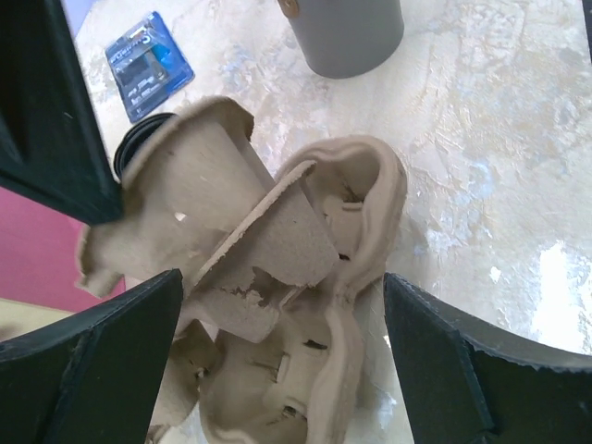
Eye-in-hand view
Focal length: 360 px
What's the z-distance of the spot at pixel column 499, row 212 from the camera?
Roughly 0.260 m from the viewpoint.
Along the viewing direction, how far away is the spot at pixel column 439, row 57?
It's about 0.331 m away.
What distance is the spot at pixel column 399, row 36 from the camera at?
I'd estimate 0.349 m.
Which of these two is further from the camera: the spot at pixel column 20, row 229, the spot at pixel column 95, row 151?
Looks like the spot at pixel column 20, row 229.
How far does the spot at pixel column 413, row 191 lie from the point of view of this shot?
Looks like 0.290 m.
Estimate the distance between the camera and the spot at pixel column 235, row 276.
Somewhere near 0.161 m.
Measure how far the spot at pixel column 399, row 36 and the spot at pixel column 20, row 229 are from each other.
It comes to 0.373 m.
